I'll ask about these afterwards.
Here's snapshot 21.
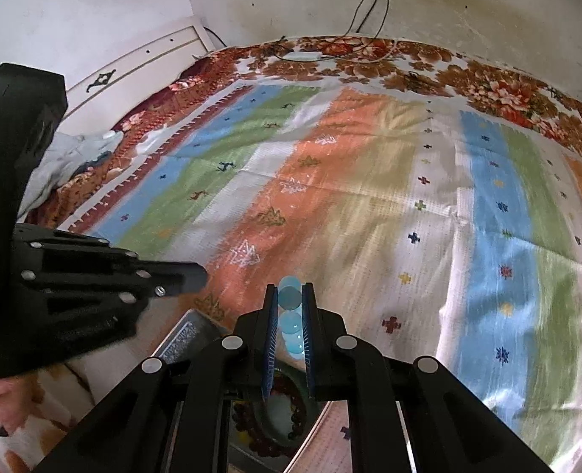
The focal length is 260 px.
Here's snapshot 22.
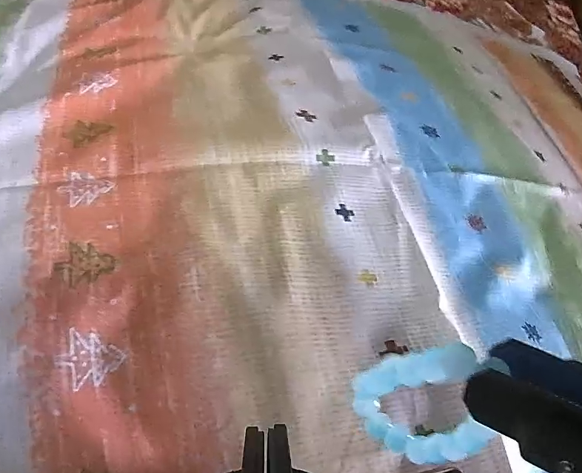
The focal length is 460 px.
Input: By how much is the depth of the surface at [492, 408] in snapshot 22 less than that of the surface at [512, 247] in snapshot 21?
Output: 5.9 inches
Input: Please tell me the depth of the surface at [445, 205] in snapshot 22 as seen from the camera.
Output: ~15.7 inches
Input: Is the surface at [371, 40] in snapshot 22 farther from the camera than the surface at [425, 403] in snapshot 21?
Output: yes
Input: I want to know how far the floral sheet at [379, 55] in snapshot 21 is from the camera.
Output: ~28.3 inches
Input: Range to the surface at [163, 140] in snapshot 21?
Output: ~23.3 inches
